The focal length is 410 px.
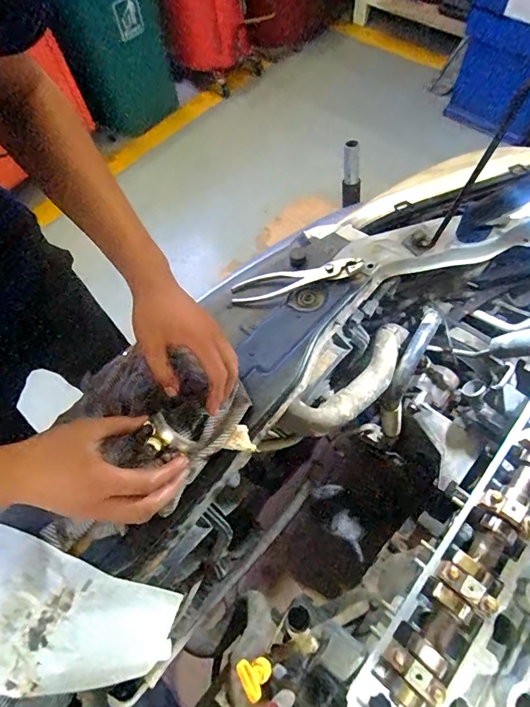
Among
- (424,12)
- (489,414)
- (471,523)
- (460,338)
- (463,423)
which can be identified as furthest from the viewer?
(424,12)

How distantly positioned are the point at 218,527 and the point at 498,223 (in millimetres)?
576

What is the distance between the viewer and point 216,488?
0.48 meters

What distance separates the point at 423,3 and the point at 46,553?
2568 mm

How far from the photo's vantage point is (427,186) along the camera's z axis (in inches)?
24.53

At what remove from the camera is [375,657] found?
43.8 cm

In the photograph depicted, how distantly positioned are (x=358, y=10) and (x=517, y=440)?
8.767ft

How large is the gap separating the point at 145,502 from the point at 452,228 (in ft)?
1.79

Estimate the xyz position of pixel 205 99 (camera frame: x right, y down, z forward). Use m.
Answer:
(-0.305, -1.313, 2.074)

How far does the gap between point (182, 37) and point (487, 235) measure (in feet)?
6.68

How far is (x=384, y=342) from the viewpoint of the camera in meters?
0.65

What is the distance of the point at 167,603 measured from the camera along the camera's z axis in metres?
0.45

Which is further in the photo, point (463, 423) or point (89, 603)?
point (463, 423)

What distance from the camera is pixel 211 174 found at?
2.06m

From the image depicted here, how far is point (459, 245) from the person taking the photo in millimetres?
579

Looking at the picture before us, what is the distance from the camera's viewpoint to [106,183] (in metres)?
0.44

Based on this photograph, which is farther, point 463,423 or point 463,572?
point 463,423

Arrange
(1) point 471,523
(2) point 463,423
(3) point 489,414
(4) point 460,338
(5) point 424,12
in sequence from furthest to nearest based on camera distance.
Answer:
1. (5) point 424,12
2. (4) point 460,338
3. (2) point 463,423
4. (3) point 489,414
5. (1) point 471,523

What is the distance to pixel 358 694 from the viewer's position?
43.1 cm

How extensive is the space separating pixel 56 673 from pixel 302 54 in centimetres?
266.6

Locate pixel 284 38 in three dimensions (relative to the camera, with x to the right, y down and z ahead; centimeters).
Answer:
(10.1, -165.3, 208.3)

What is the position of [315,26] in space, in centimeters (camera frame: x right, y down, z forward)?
(27.1, -174.9, 211.4)
